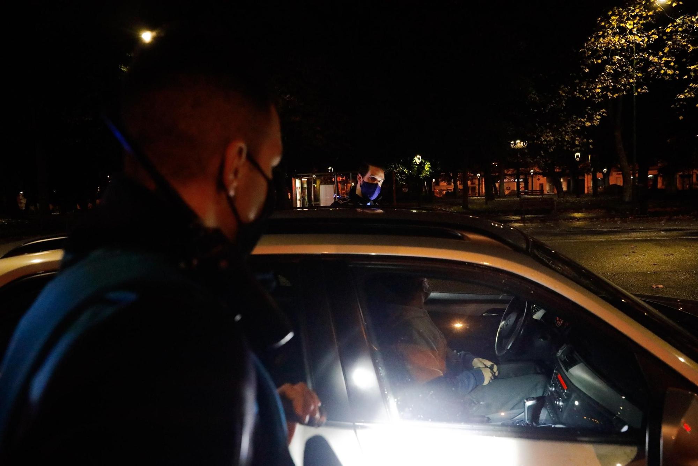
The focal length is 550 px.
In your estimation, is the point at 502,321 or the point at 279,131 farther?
the point at 502,321

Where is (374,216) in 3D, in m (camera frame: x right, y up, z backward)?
(0.12, 0.08, -2.53)

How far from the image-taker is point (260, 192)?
1.02 meters

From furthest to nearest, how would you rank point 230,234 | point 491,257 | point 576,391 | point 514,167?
point 514,167
point 576,391
point 491,257
point 230,234

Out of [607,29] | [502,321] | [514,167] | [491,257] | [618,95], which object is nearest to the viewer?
[491,257]

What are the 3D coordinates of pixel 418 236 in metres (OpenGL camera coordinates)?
(0.26, -0.01, -2.05)

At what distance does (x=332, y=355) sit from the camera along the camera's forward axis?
6.03 ft

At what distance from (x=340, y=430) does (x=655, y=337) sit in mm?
1083

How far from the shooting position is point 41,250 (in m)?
2.40

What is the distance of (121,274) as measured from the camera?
0.72 meters

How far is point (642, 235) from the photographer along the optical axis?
1490 cm

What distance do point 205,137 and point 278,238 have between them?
1118 mm

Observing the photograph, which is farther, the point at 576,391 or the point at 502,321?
the point at 502,321

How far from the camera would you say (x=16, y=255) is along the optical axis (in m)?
2.38

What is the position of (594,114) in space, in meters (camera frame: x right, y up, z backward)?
(11.18, 5.41, -25.16)

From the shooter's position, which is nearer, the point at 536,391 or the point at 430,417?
the point at 430,417

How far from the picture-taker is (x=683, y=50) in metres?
20.7

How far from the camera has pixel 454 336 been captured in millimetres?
3879

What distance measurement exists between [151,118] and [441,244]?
1.25 meters

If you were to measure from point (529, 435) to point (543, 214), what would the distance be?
24314 millimetres

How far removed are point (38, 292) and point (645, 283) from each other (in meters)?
8.43

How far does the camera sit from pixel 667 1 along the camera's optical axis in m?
16.8

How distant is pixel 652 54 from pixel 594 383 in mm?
24428
